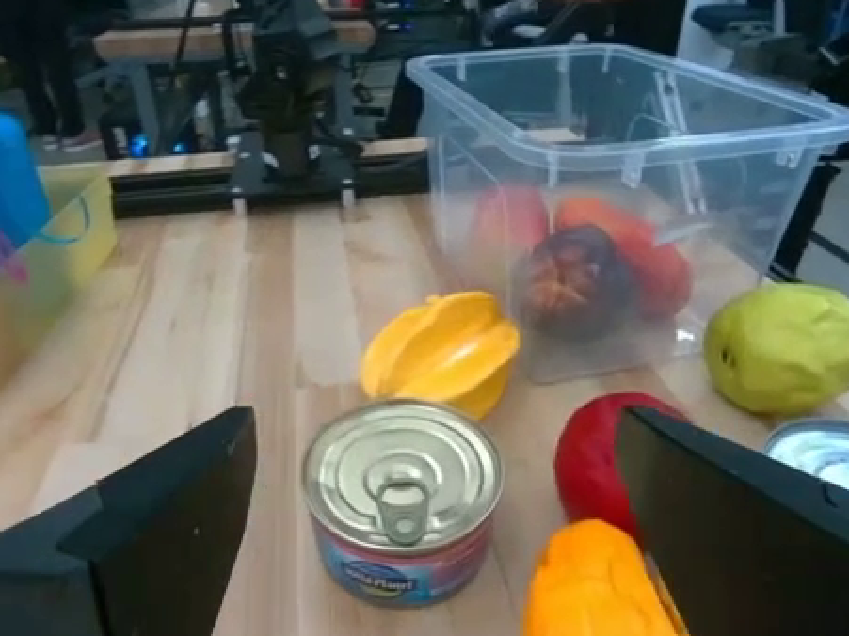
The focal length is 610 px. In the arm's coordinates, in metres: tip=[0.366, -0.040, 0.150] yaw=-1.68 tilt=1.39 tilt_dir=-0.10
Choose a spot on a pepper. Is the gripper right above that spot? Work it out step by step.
Pepper: at (595, 608)
Where the gripper would land: below the image
Gap right in the image: about 0.051 m
Gap up in the image: about 0.039 m
Image right, in the arm's axes = (cos(yaw), sin(yaw)) = (cos(-1.68), sin(-1.68)) = (-0.109, -0.994)
Image up, in the arm's axes = (-sin(yaw), cos(yaw)) = (0.994, -0.109)
Move = gap right * image right + gap up * image up = 0.051 * (-0.109, -0.994) + 0.039 * (0.994, -0.109) = (0.033, -0.055) m
New position = tip + move = (0.366, -0.040) + (0.033, -0.055) = (0.399, -0.095) m
Length of the move = sqrt(0.033^2 + (-0.055)^2) = 0.064 m
Lined up (within 0.02 m)? 0.064 >= 0.02, so no
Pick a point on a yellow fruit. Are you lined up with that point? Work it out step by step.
Yellow fruit: at (791, 341)
Where the gripper would land: below the image
Gap right in the image: about 0.185 m
Gap up in the image: about 0.172 m
Image right, in the arm's axes = (cos(yaw), sin(yaw)) = (cos(-1.68), sin(-1.68)) = (-0.109, -0.994)
Image up, in the arm's axes = (-sin(yaw), cos(yaw)) = (0.994, -0.109)
Move = gap right * image right + gap up * image up = 0.185 * (-0.109, -0.994) + 0.172 * (0.994, -0.109) = (0.151, -0.203) m
New position = tip + move = (0.366, -0.040) + (0.151, -0.203) = (0.517, -0.243) m
Length of the move = sqrt(0.151^2 + (-0.203)^2) = 0.253 m
Lined up (within 0.02 m)? 0.253 >= 0.02, so no
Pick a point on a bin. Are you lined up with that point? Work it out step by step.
Bin: at (582, 149)
Where the gripper would land: below the image
Gap right in the image: about 0.078 m
Gap up in the image: about 0.198 m
Image right, in the arm's axes = (cos(yaw), sin(yaw)) = (cos(-1.68), sin(-1.68)) = (-0.109, -0.994)
Image up, in the arm's axes = (-sin(yaw), cos(yaw)) = (0.994, -0.109)
Move = gap right * image right + gap up * image up = 0.078 * (-0.109, -0.994) + 0.198 * (0.994, -0.109) = (0.188, -0.099) m
New position = tip + move = (0.366, -0.040) + (0.188, -0.099) = (0.554, -0.139) m
Length of the move = sqrt(0.188^2 + (-0.099)^2) = 0.212 m
Lined up (within 0.02 m)? 0.212 >= 0.02, so no
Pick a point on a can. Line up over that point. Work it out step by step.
Can: at (401, 461)
Where the gripper would land: below the image
Gap right in the image: about -0.012 m
Gap up in the image: about 0.110 m
Image right, in the arm's axes = (cos(yaw), sin(yaw)) = (cos(-1.68), sin(-1.68)) = (-0.109, -0.994)
Image up, in the arm's axes = (-sin(yaw), cos(yaw)) = (0.994, -0.109)
Move = gap right * image right + gap up * image up = -0.012 * (-0.109, -0.994) + 0.110 * (0.994, -0.109) = (0.111, 0.000) m
New position = tip + move = (0.366, -0.040) + (0.111, 0.000) = (0.477, -0.040) m
Length of the move = sqrt(0.111^2 + 0.000^2) = 0.111 m
Already lined up (within 0.02 m)? 0.111 >= 0.02, so no
